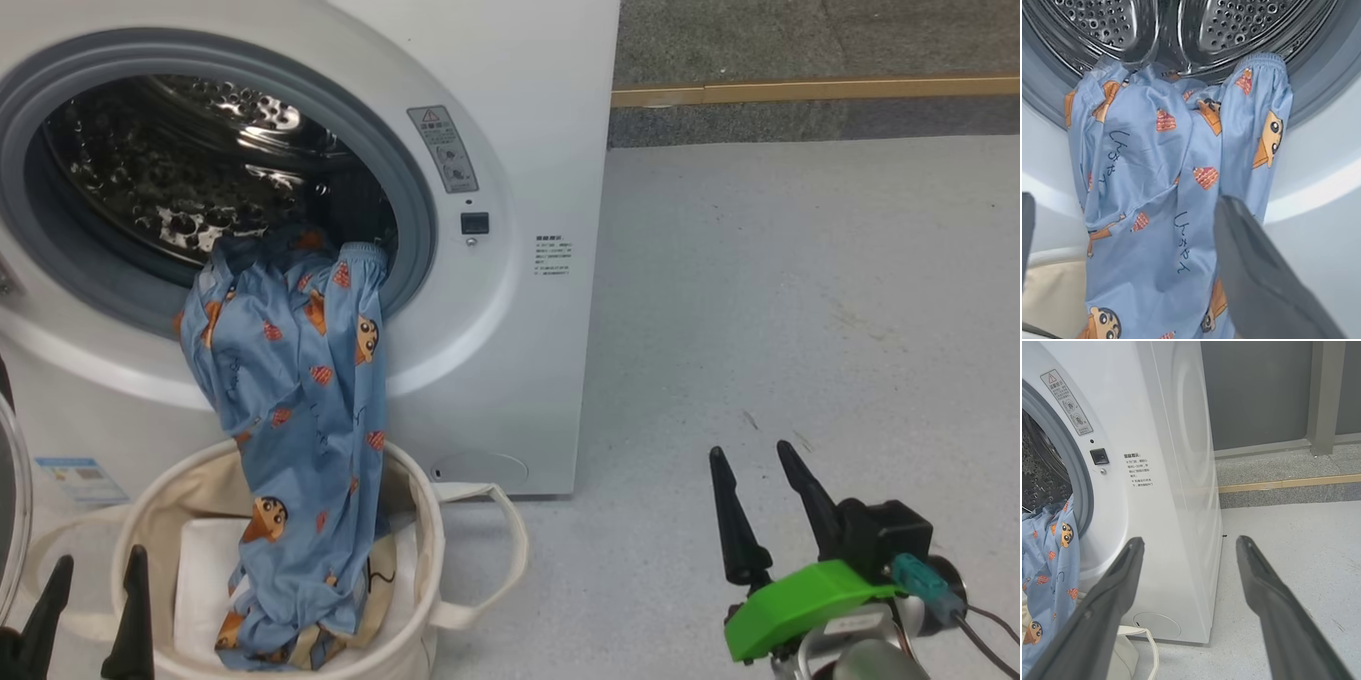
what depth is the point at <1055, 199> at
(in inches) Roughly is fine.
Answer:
approximately 18 inches
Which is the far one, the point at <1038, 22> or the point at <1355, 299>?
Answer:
the point at <1355, 299>
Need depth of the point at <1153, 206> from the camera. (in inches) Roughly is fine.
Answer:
approximately 16 inches
